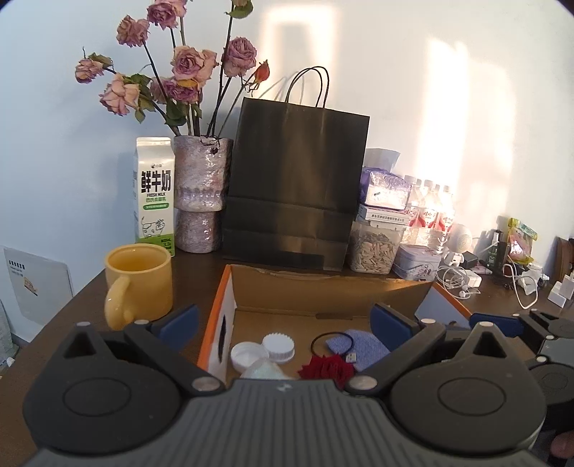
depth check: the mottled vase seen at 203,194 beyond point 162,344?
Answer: yes
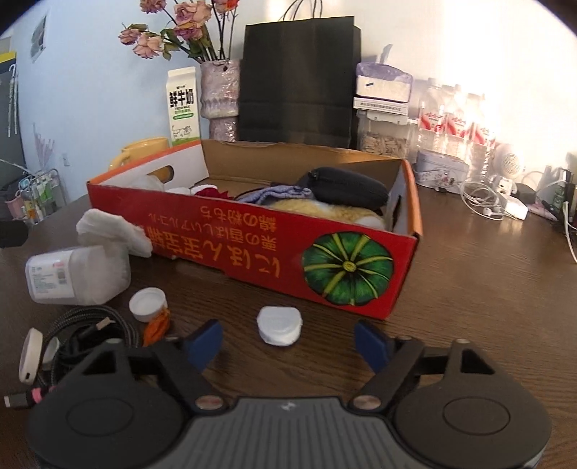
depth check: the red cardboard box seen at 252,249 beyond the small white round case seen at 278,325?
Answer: yes
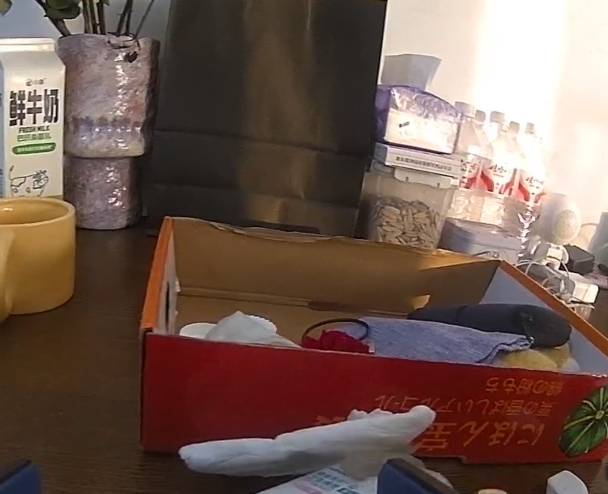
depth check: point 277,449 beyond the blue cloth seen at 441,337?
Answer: no
